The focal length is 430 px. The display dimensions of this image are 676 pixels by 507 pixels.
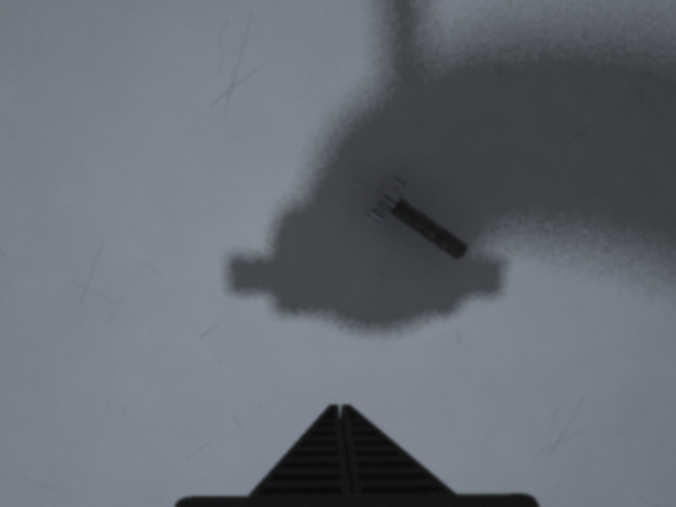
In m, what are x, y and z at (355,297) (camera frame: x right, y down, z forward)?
(0.008, 0.020, 0.191)

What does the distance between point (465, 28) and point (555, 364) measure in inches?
5.92

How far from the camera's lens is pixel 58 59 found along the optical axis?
15.9 centimetres

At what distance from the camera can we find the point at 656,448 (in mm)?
220

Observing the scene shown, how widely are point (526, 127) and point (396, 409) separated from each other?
0.448ft

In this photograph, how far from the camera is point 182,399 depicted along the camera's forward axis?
0.662 feet

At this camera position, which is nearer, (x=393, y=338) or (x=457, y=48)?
(x=457, y=48)

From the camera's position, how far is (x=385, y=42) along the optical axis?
6.43 inches

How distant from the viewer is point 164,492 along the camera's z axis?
216 millimetres

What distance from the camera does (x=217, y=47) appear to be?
6.33 inches

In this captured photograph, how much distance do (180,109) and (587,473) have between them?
25.6 centimetres

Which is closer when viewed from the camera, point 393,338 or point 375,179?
point 375,179

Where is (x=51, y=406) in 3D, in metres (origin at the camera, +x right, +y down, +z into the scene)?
(-0.137, 0.073, 0.200)

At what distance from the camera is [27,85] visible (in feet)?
0.528

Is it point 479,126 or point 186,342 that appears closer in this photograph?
point 479,126

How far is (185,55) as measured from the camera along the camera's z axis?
0.161 meters

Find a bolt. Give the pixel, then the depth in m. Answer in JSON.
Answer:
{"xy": [411, 216], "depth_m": 0.169}

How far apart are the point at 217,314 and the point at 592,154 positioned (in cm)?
17.0
